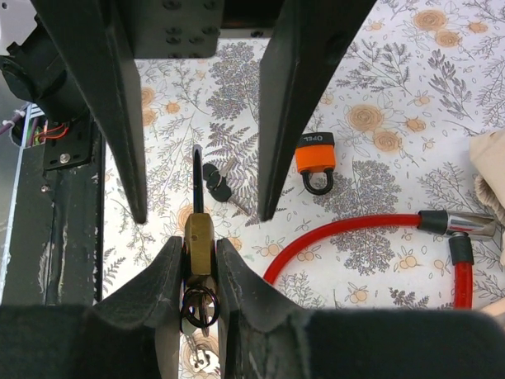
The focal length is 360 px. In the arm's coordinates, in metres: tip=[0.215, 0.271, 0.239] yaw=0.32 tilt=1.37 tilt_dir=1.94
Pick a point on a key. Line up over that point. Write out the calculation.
Key: pixel (221, 194)
Spot straight below the gripper: (200, 246)
Gap right in the image ≈ -0.026 m, after correcting for the viewing angle (in raw pixels, the point is right of the landing spot)
Gap up in the image ≈ 0.149 m
Image right, in the arm's axes = (cos(yaw), sin(yaw)) = (cos(0.32), sin(0.32)) = (0.949, 0.315)
Image up, in the arm's axes = (-sin(yaw), cos(yaw)) = (-0.315, 0.949)
Move = gap right × image right + gap up × image up = -0.026 × (0.949, 0.315) + 0.149 × (-0.315, 0.949) = (-0.072, 0.133) m
New position = tip + move = (0.215, 0.271) + (-0.072, 0.133) = (0.143, 0.404) m
Length of the move = √((-0.072)² + 0.133²) = 0.151 m
Lined up before moving (within 0.02 m)? 0.151 ≥ 0.02, so no
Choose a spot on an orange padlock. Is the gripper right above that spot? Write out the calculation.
Orange padlock: pixel (316, 144)
Spot straight below the gripper: (200, 246)
Gap right in the image ≈ 0.086 m
Gap up in the image ≈ 0.191 m
Image right, in the arm's axes = (cos(yaw), sin(yaw)) = (cos(0.32), sin(0.32)) = (0.949, 0.315)
Image up, in the arm's axes = (-sin(yaw), cos(yaw)) = (-0.315, 0.949)
Move = gap right × image right + gap up × image up = 0.086 × (0.949, 0.315) + 0.191 × (-0.315, 0.949) = (0.021, 0.208) m
New position = tip + move = (0.215, 0.271) + (0.021, 0.208) = (0.236, 0.479) m
Length of the move = √(0.021² + 0.208²) = 0.209 m
Lined up (within 0.02 m)? 0.209 ≥ 0.02, so no
